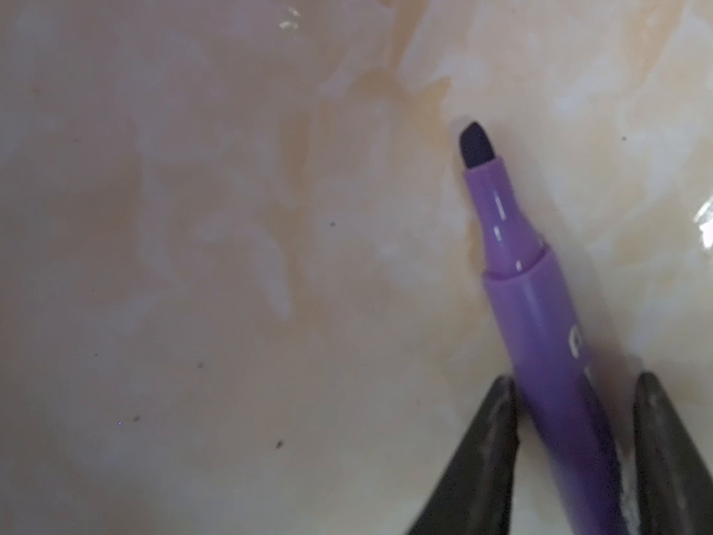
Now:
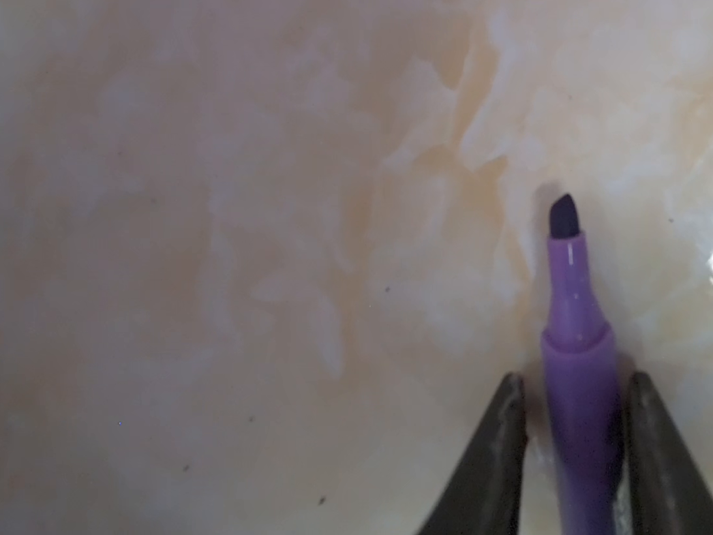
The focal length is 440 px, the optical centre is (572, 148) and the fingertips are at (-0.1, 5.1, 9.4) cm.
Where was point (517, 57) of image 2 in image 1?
out of view
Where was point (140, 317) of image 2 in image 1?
[76, 265]
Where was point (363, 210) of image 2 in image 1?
[300, 141]
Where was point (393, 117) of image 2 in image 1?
[326, 40]
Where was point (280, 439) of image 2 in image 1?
[231, 385]
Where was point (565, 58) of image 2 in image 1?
out of view
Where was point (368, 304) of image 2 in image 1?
[313, 240]
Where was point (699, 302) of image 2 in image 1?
[655, 223]
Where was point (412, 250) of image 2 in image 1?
[355, 181]
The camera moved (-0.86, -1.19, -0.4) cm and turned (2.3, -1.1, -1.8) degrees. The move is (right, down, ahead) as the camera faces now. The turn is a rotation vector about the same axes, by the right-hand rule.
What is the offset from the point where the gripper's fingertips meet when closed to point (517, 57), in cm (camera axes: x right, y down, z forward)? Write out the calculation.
Same point in image 1: out of view, so can't triangulate
Depth by eye ≈ 8.9 cm
Right of the camera = (x - centre x) · depth / focal length = (517 - 572) · 8.9 / 440 = -1.1 cm
Down from the camera = (y - centre y) · depth / focal length = (57 - 148) · 8.9 / 440 = -1.8 cm
Offset = (right, down, depth) - fingertips = (-1.1, -1.8, 8.9) - (-0.1, 5.1, 9.4) = (-1.0, -6.9, -0.5) cm
Between the fingers? no
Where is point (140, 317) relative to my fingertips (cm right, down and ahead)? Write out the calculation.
Same point in image 1: (76, 265)
Lens distortion: small
Without the rotation = (76, 265) rotated by (-2.3, 1.1, 1.8) degrees = (86, 266)
Disparity in x = 86 - 140 = -54 px
Pixels from centre = 86 - 572 = -486 px
Depth = (focal length · move right - pixels from centre · move ahead) / disparity = (440 · (-0.86) - (-486) · (-0.4)) / (-54) = (-378.4 - 194.4) / (-54) = -572.8 / (-54) = 10.6 cm
Right of the camera ≈ -10.4 cm
Down from the camera ≈ 3.8 cm
Offset = (right, down, depth) - fingertips = (-10.4, 3.8, 10.6) - (-0.1, 5.1, 9.4) = (-10.3, -1.3, 1.2) cm
Between the fingers? no
